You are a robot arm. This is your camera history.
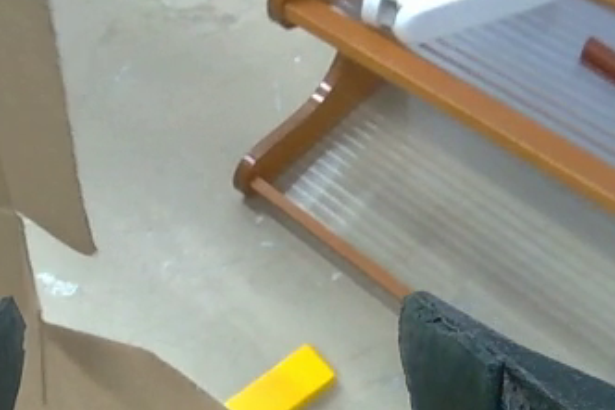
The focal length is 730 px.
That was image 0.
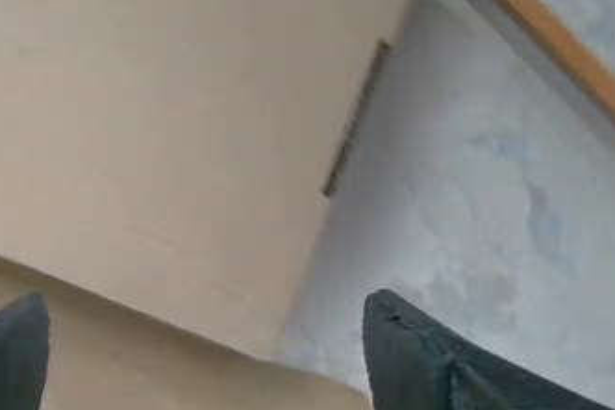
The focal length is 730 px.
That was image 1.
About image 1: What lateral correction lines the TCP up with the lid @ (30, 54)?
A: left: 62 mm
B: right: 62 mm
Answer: A
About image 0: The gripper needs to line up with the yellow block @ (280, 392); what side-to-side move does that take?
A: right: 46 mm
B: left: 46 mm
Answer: A
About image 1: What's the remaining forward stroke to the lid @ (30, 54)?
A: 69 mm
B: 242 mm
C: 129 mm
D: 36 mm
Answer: C
